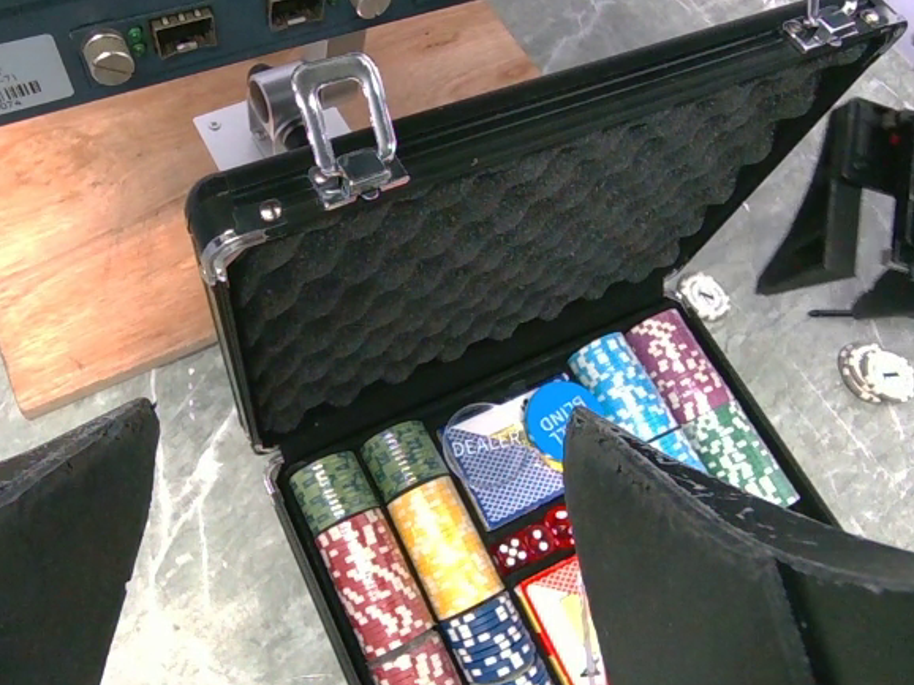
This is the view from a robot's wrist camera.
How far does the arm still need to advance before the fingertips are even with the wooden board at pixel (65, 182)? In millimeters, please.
290
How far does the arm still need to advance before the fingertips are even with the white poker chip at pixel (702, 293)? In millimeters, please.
262
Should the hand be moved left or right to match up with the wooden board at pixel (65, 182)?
left
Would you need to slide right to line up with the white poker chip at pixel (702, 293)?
Yes
